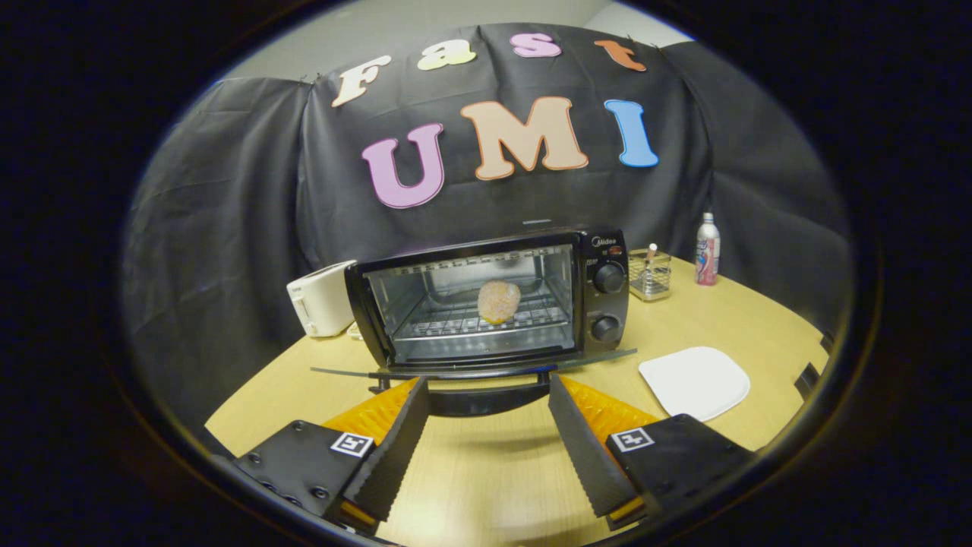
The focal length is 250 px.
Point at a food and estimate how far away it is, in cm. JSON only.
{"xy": [498, 301], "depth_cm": 32.1}
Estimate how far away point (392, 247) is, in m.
0.81
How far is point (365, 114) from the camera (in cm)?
62.8
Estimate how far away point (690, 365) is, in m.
0.24
